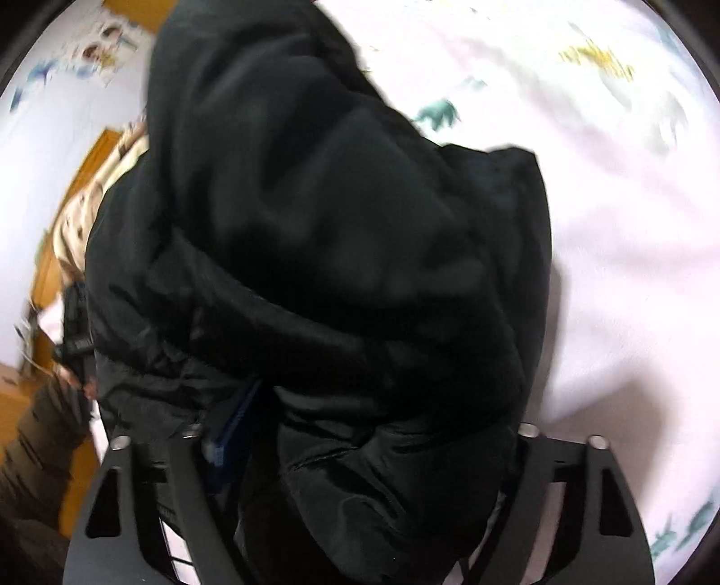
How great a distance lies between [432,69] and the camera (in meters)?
0.17

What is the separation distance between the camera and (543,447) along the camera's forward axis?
2.27 inches

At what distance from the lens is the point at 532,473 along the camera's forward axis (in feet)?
0.17
